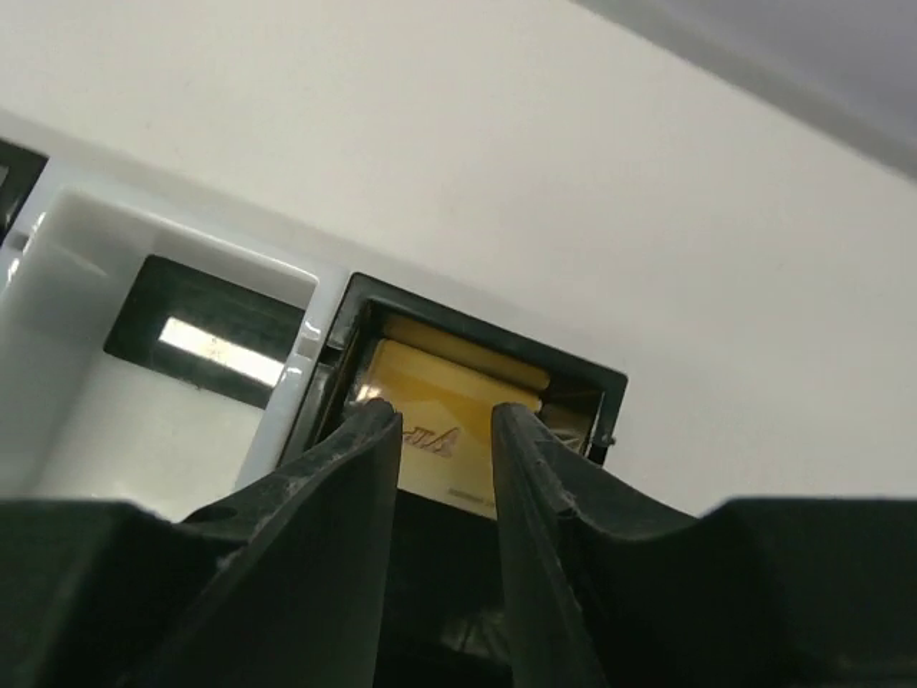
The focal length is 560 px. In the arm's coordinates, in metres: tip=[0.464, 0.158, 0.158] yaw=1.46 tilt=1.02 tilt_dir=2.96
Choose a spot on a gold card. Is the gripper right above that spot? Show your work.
Gold card: pixel (456, 376)
Where the gripper would land: (422, 421)
Offset right in the picture ≈ 0.018 m
Offset up in the picture ≈ 0.023 m
Picture right, in the arm's axes = (cos(yaw), sin(yaw)) = (cos(1.46), sin(1.46)) = (0.111, 0.994)
Picture up, in the arm's axes = (-sin(yaw), cos(yaw)) = (-0.994, 0.111)
Move = offset right × picture right + offset up × picture up = 0.018 × (0.111, 0.994) + 0.023 × (-0.994, 0.111) = (-0.021, 0.020) m
Goal = tip + move = (0.464, 0.158) + (-0.021, 0.020) = (0.443, 0.178) m
Distance to move = √((-0.021)² + 0.020²) = 0.029 m
Lined up (within 0.02 m)? 0.029 ≥ 0.02, so no
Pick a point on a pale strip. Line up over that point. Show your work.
Pale strip: pixel (217, 340)
Where the gripper would land: (422, 421)
Offset right in the picture ≈ -0.102 m
Offset up in the picture ≈ 0.039 m
Picture right, in the arm's axes = (cos(yaw), sin(yaw)) = (cos(1.46), sin(1.46)) = (0.111, 0.994)
Picture up, in the arm's axes = (-sin(yaw), cos(yaw)) = (-0.994, 0.111)
Move = offset right × picture right + offset up × picture up = -0.102 × (0.111, 0.994) + 0.039 × (-0.994, 0.111) = (-0.050, -0.097) m
Goal = tip + move = (0.464, 0.158) + (-0.050, -0.097) = (0.414, 0.061) m
Distance to move = √((-0.050)² + (-0.097)²) = 0.109 m
Already lined up (within 0.02 m)? 0.109 ≥ 0.02, so no
